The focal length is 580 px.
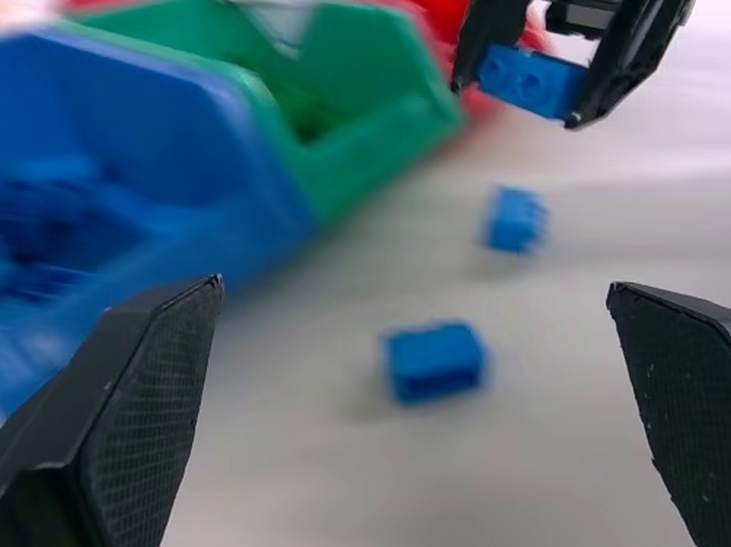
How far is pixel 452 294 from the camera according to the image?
24.2 cm

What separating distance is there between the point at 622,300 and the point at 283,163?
5.96 inches

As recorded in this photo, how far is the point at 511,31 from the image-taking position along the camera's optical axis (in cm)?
20.6

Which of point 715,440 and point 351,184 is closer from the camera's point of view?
point 715,440

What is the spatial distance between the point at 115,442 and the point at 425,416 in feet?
0.467

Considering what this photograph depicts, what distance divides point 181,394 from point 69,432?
2.3 cm

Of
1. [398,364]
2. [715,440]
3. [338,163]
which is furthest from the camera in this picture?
[338,163]

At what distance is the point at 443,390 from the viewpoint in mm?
196

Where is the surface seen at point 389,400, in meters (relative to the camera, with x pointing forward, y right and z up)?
(0.199, 0.008, -0.044)

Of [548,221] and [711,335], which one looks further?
[548,221]

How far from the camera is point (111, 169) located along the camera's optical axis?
11.00 inches

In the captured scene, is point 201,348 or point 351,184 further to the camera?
point 351,184

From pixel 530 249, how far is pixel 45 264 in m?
0.213

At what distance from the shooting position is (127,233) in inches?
10.22

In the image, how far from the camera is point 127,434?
0.065 metres

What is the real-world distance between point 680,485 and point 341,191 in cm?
18.2

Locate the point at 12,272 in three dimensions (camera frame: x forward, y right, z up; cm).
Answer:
(23.6, -14.5, 0.0)

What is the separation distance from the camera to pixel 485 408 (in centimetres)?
19.5

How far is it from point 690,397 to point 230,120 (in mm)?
180

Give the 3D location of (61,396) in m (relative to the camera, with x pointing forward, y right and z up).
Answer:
(0.062, -0.033, -0.013)

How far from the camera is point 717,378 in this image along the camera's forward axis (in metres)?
0.071

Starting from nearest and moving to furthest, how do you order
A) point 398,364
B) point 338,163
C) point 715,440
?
1. point 715,440
2. point 398,364
3. point 338,163

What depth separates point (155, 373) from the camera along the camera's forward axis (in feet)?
0.234
